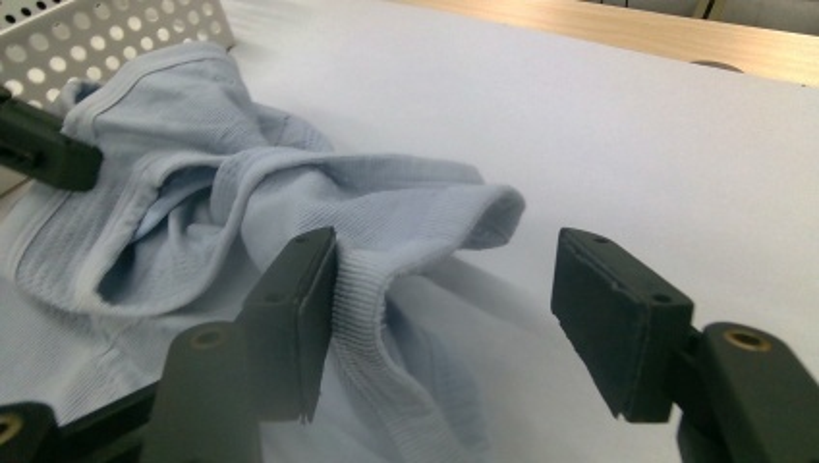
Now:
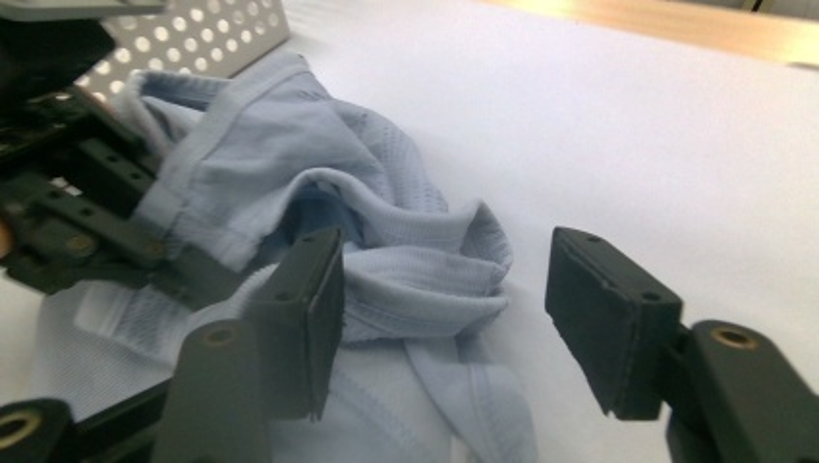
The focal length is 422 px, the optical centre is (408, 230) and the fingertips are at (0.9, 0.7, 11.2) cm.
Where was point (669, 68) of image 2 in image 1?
[587, 67]
